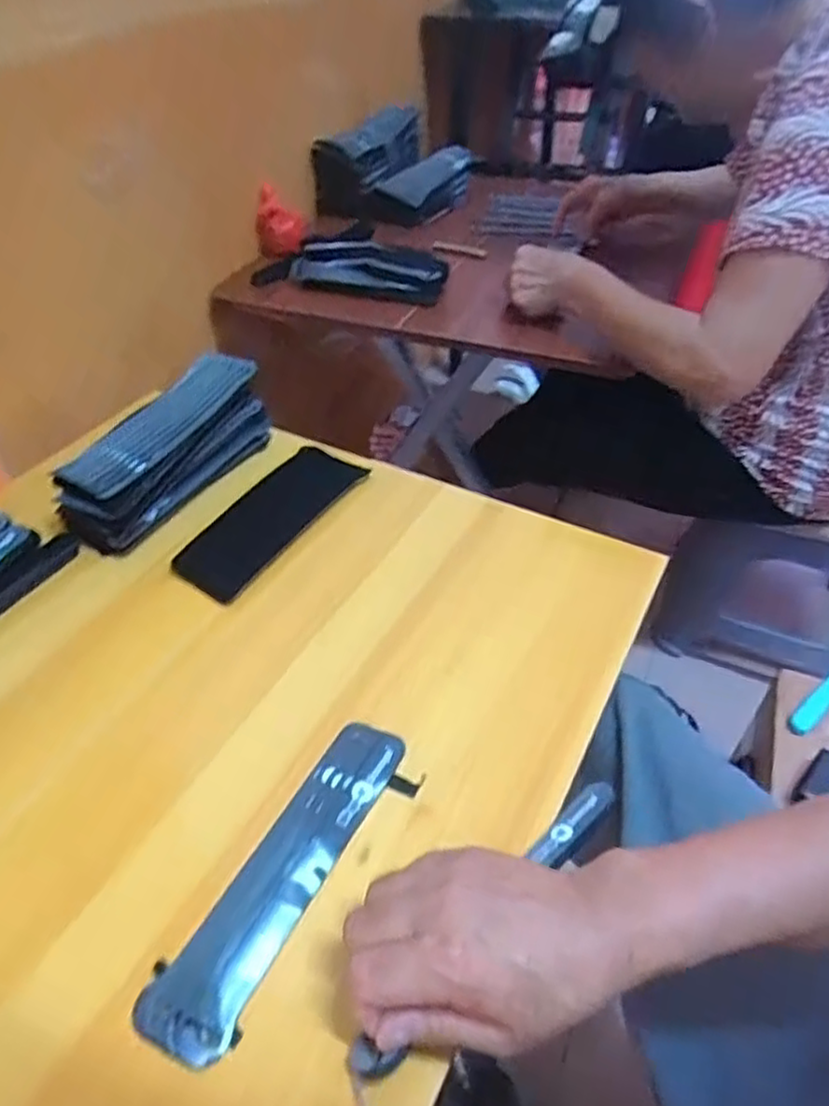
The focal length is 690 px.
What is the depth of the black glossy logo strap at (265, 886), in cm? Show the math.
Endpoints: (368, 726), (165, 1056)
Real span ≈ 22.5 cm
Span in pixels = √((368 - 165)² + (1056 - 726)²) = 387 px
Distance = focal length × real span / span in pixels = 690 × 22.5 / 387 = 40.1 cm
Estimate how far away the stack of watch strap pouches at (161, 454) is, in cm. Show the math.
Endpoints: (61, 521), (257, 368)
Real span ≈ 22.9 cm
Span in pixels = √((257 - 61)² + (521 - 368)²) = 249 px
Distance = focal length × real span / span in pixels = 690 × 22.9 / 249 = 63.5 cm
